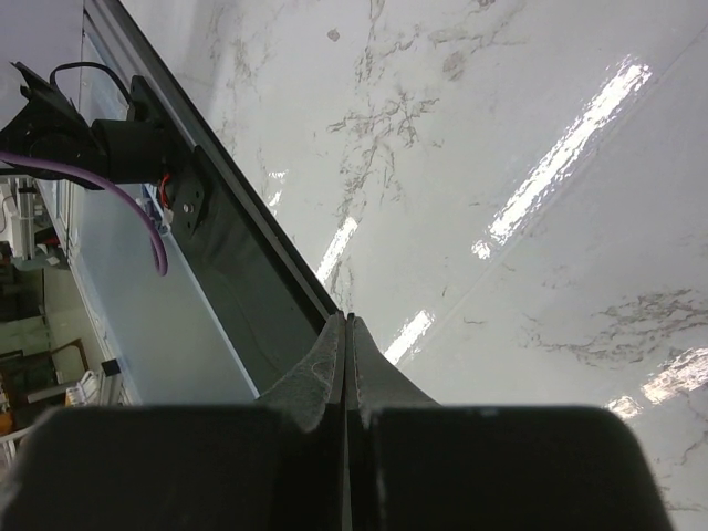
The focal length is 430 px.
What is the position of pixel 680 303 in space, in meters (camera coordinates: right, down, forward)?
(0.122, 0.014, 0.159)

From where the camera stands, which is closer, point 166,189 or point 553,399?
point 553,399

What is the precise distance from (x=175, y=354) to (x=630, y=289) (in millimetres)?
507

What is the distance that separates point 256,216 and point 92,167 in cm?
15.9

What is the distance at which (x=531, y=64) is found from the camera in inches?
7.22

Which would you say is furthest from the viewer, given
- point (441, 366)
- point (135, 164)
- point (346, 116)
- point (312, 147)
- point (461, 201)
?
point (135, 164)

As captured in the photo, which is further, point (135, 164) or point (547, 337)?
point (135, 164)

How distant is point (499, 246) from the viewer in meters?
0.208

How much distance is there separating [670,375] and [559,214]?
0.076 m

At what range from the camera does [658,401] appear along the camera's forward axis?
169 millimetres

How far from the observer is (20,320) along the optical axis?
192.80 inches

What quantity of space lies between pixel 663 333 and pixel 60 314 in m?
5.720

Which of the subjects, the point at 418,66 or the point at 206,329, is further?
the point at 206,329

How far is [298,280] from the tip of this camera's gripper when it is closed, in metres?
0.190

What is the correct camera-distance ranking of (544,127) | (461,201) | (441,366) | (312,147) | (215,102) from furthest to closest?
(215,102), (312,147), (441,366), (461,201), (544,127)

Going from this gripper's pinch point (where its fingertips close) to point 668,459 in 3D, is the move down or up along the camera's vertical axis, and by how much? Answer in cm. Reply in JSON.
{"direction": "down", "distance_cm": 5.6}

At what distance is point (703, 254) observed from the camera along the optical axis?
0.152 metres

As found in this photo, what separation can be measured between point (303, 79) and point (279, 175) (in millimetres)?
72

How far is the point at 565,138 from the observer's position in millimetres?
179

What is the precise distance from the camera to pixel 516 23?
18.5cm

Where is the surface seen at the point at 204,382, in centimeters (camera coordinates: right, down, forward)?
(-16.7, 13.1, 48.7)

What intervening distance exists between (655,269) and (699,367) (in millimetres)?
39

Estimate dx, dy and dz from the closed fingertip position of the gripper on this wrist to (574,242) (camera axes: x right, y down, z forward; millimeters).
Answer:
(97, -31, 34)

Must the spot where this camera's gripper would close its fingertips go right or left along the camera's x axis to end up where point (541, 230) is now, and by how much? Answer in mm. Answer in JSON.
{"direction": "right", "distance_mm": 86}

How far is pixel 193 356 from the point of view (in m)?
0.499

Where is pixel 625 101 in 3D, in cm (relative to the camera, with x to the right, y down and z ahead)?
(10.3, -6.2, 16.1)

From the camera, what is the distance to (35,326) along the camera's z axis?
16.097ft
